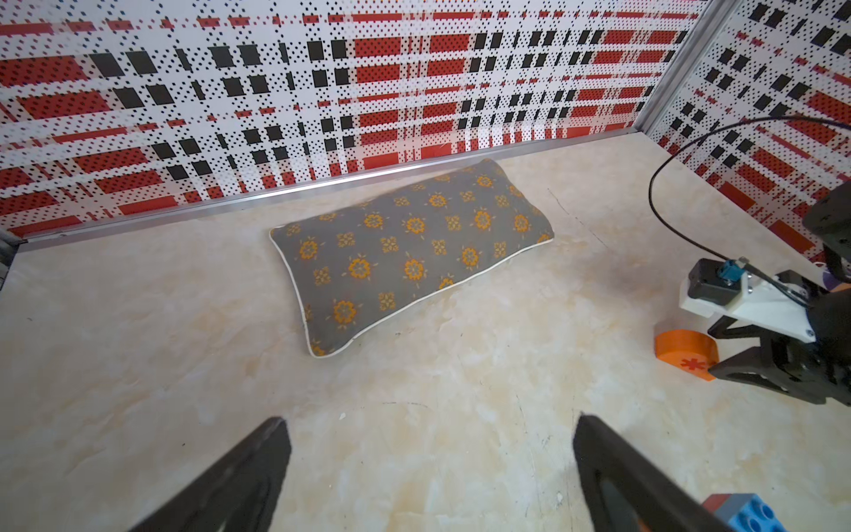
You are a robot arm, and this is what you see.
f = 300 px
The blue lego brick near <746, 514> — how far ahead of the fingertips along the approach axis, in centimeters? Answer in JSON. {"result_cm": 5.0}
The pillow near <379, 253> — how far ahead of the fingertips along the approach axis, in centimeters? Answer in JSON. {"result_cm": 25.5}
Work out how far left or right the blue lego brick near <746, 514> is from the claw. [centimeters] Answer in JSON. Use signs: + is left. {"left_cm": -22.3}
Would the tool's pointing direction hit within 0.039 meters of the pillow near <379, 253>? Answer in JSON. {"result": false}
